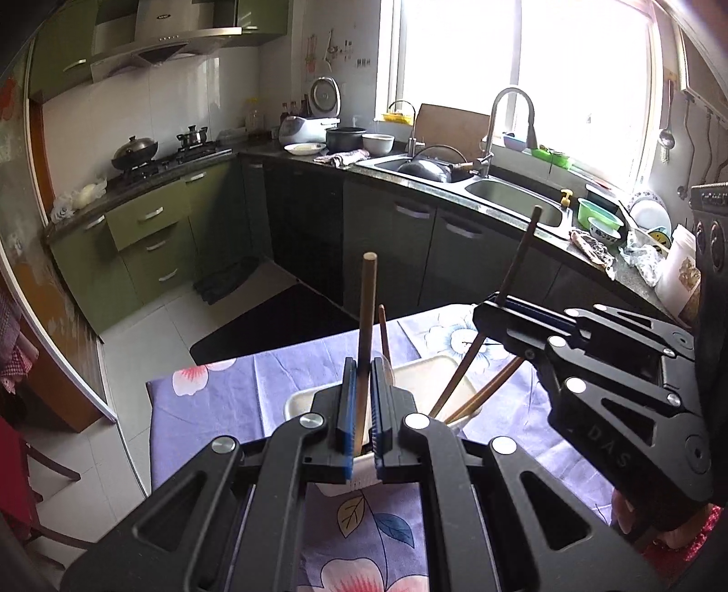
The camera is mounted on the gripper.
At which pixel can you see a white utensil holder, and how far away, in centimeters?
(428, 371), 22.5 cm

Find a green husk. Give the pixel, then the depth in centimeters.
I can't tell, because I don't see any green husk.

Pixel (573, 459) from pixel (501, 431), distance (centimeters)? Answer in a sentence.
I get 13.3 cm.

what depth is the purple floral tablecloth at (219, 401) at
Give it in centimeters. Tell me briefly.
Somewhere near 34.1 cm.

